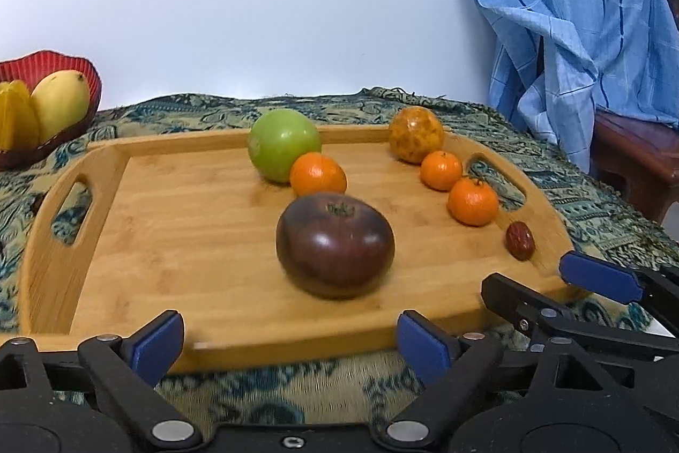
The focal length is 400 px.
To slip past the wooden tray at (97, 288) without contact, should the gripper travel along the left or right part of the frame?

right

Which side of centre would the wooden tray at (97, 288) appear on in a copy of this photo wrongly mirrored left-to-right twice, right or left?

left

